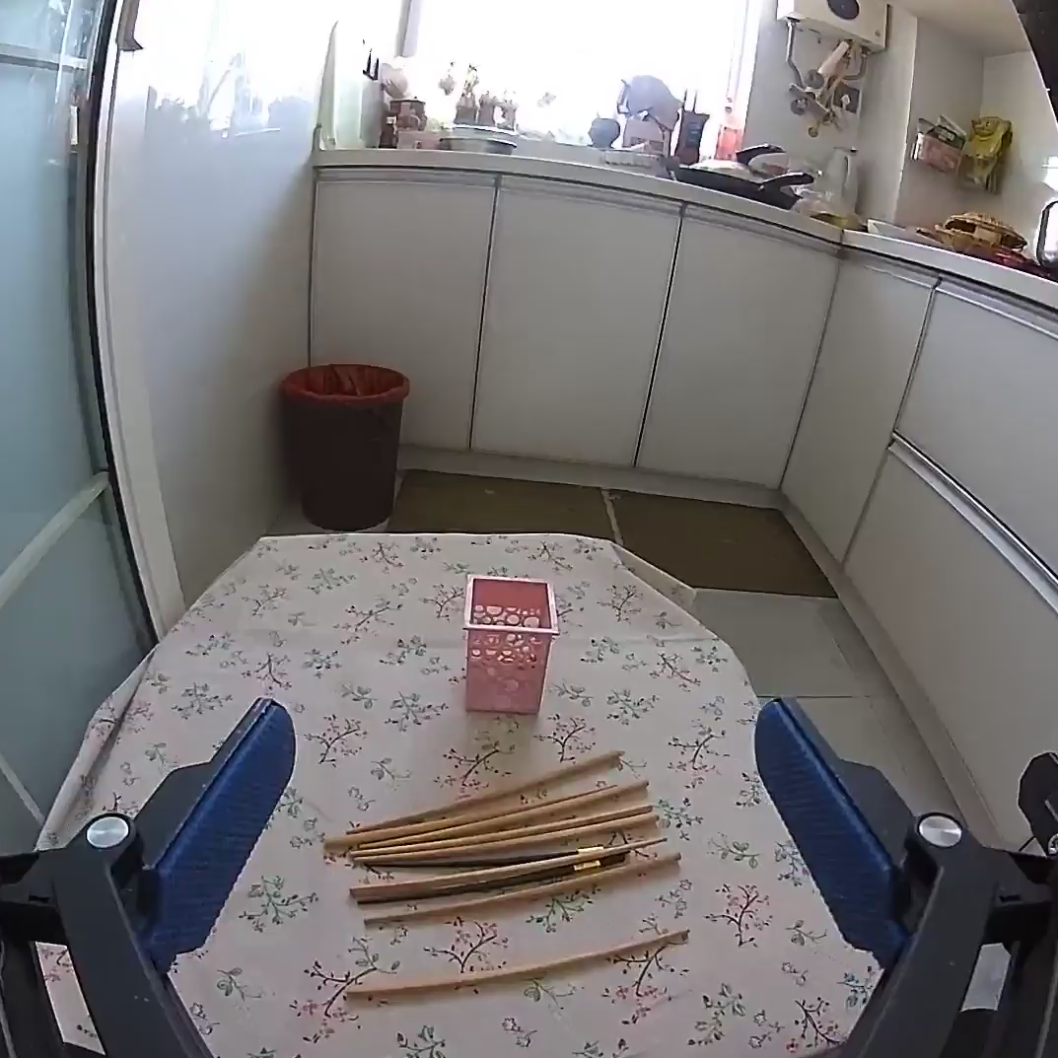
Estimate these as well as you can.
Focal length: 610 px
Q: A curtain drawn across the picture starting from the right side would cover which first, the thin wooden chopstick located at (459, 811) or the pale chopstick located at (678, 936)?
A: The pale chopstick.
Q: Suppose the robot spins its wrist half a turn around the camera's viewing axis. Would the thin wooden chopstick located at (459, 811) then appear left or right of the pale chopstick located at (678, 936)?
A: Right.
